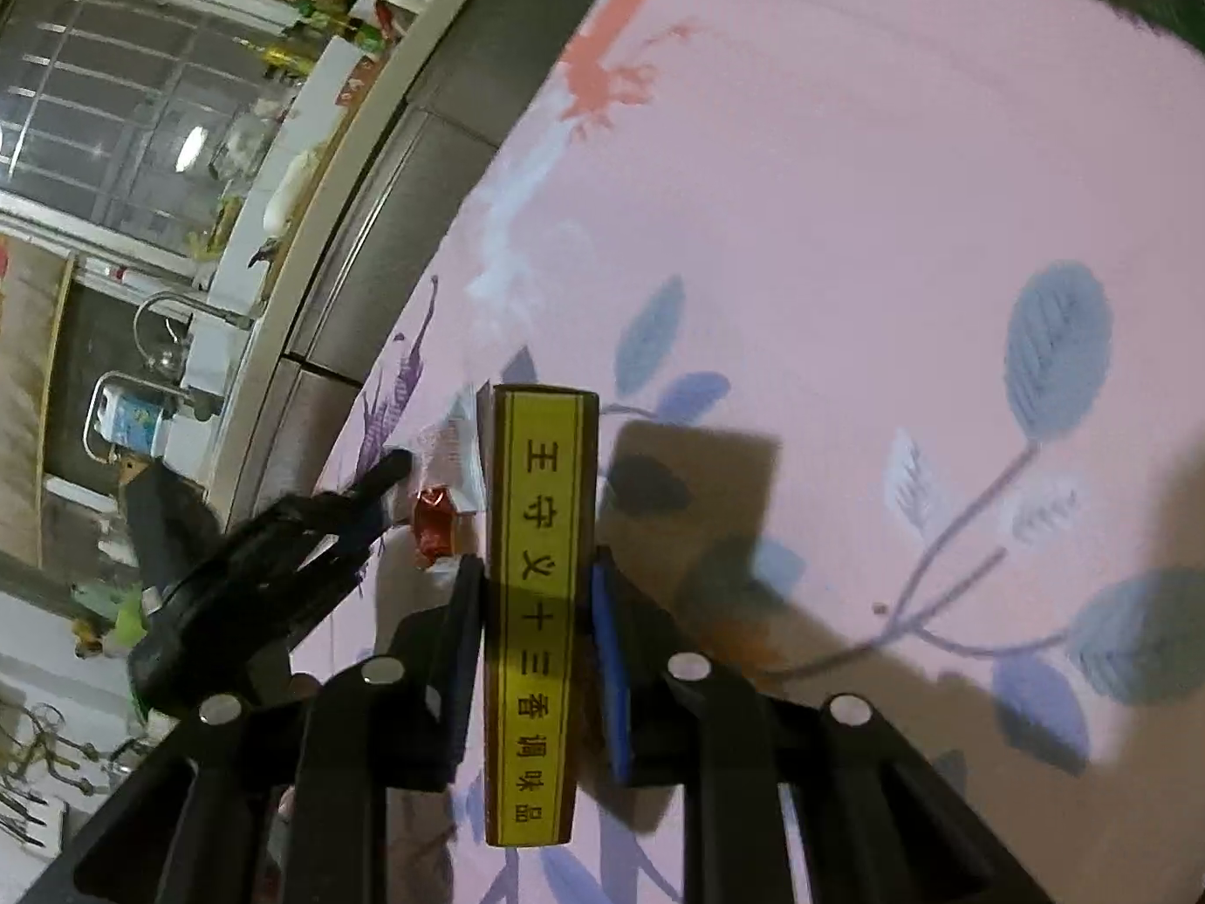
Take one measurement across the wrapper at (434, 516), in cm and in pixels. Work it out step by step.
Physical size ~ 3.9 cm
Edge pixels: (429, 564), (438, 486)
Size in pixels = sqrt((438 - 429)**2 + (564 - 486)**2) = 79 px
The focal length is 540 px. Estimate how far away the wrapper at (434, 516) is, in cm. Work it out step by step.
Depth = focal length * physical size / size in pixels = 540 * 3.9 / 79 = 26.7 cm
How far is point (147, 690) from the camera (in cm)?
16.6
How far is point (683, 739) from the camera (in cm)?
6.6
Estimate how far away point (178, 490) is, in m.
0.24
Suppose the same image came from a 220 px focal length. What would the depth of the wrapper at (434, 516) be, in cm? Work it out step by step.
Depth = focal length * physical size / size in pixels = 220 * 3.9 / 79 = 10.9 cm
